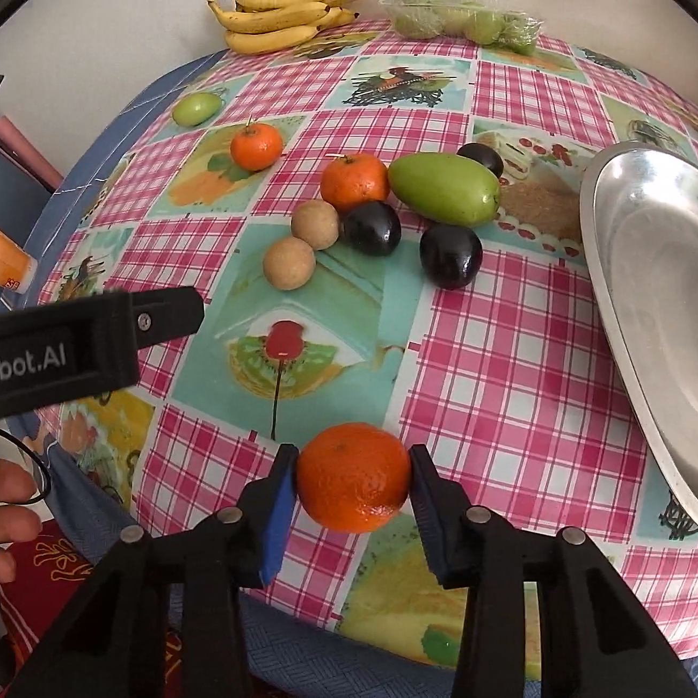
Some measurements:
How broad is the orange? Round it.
~4 centimetres
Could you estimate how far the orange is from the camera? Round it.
~9 centimetres
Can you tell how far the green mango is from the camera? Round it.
~13 centimetres
